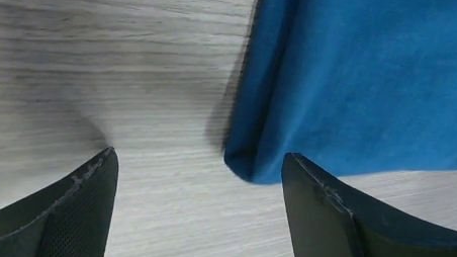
Does the blue cloth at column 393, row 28 lie on the left-hand or right-hand side of the gripper? right
From the fingertips, how far forward (along the gripper axis) is the blue cloth, in mm? Leave out the unit. 52
